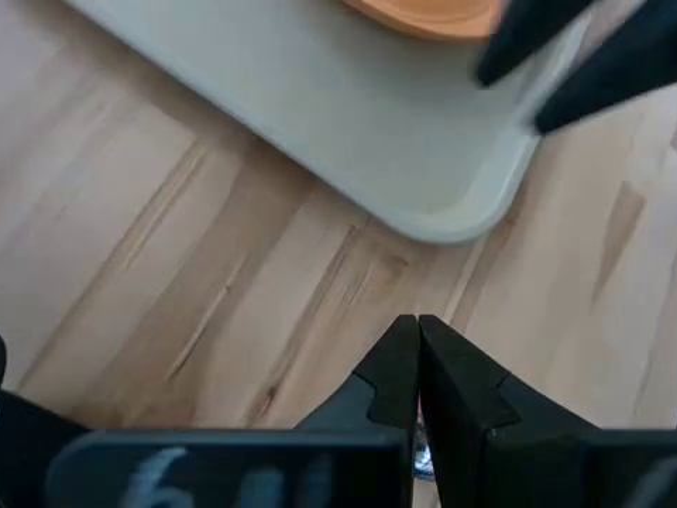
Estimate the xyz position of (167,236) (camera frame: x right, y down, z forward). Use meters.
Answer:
(-0.089, -0.009, 0.247)

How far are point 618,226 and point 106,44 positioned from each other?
37.9 centimetres

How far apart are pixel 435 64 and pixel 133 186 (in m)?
0.212

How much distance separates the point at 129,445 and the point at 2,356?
212 millimetres

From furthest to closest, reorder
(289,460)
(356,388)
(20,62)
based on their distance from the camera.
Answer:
(20,62) → (356,388) → (289,460)

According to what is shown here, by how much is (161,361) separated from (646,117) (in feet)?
1.426

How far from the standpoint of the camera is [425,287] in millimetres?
291

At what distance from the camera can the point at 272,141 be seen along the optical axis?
25.4 centimetres

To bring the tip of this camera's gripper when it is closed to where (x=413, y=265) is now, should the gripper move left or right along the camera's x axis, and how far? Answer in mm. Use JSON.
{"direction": "right", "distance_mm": 29}

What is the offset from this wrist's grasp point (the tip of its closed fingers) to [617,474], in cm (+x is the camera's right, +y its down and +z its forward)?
(0.2, -0.3, -7.4)

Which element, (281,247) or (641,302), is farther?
(641,302)

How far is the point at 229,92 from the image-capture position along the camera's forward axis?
0.265 meters

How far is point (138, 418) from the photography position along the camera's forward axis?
230 mm

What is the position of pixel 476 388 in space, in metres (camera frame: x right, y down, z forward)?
(0.021, 0.021, 0.068)

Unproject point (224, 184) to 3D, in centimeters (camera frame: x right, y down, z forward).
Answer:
(-6.2, -3.9, 26.1)

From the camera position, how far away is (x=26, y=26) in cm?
24.1

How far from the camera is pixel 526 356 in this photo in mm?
309

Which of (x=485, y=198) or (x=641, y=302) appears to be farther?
(x=641, y=302)

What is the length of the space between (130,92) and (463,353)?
239 mm

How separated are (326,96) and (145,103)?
0.336ft

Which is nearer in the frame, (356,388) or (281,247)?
(356,388)

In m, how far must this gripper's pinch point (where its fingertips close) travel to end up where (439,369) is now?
0.029

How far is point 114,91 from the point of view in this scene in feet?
0.818

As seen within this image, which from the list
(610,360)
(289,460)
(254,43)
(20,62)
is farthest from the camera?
(610,360)

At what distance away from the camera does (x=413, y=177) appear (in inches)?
11.75

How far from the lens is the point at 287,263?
0.870 ft

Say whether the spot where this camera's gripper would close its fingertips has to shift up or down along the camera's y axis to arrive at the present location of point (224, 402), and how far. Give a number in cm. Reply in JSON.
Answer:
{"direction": "down", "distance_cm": 5.8}
